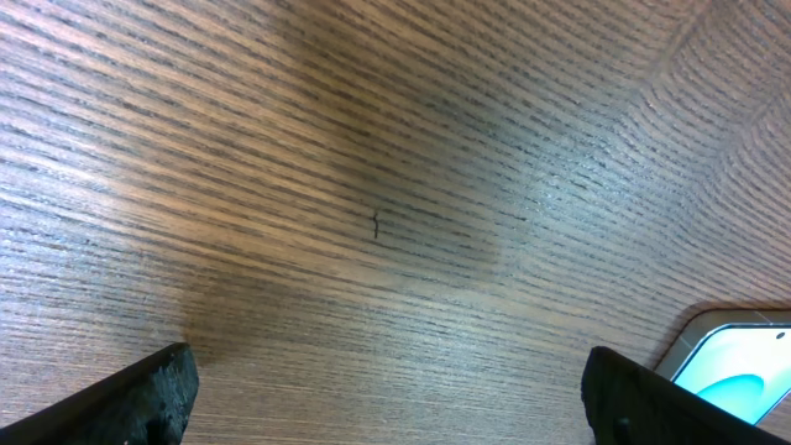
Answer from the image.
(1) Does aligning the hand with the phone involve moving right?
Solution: Yes.
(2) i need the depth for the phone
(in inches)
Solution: The camera's distance to the phone comes out to 5.7 inches.
